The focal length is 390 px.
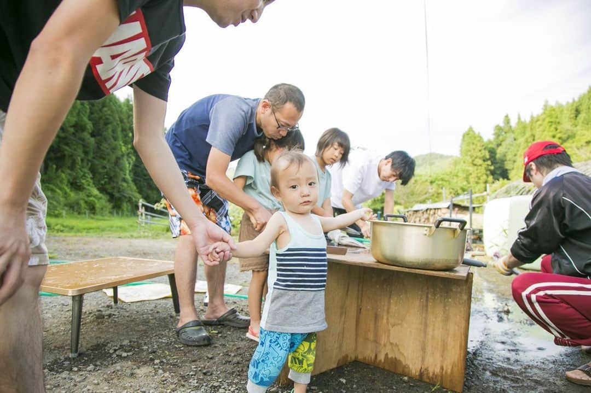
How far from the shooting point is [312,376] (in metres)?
2.15

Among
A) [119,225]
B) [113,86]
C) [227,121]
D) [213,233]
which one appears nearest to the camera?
[113,86]

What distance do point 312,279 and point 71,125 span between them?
19.7 metres

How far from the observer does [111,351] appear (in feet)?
7.80

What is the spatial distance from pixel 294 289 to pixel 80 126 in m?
19.9

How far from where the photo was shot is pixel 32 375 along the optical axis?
2.96 feet

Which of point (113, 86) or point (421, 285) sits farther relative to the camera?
point (421, 285)

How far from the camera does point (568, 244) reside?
2.26 m

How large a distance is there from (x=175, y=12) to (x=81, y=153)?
20.0 m

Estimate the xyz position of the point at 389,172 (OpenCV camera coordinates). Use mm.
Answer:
(919, -236, 3834)

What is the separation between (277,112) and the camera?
2.49 metres

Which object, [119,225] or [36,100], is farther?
[119,225]

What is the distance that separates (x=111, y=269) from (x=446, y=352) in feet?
7.61

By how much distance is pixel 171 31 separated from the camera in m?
0.90

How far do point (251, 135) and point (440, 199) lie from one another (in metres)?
30.6

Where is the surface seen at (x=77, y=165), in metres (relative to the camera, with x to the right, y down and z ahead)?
(-10.09, -1.42, 18.16)

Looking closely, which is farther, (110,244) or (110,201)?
(110,201)

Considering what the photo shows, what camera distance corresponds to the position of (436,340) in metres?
2.14

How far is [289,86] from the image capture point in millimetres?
2537

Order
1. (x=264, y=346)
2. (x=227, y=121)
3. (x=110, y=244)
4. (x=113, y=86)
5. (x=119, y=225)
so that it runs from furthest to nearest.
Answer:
(x=119, y=225) > (x=110, y=244) > (x=227, y=121) > (x=264, y=346) > (x=113, y=86)

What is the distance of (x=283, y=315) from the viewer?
68.7 inches

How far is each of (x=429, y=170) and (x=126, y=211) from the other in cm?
2179

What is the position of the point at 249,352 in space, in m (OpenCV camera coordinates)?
(-0.29, 0.97, 2.42)
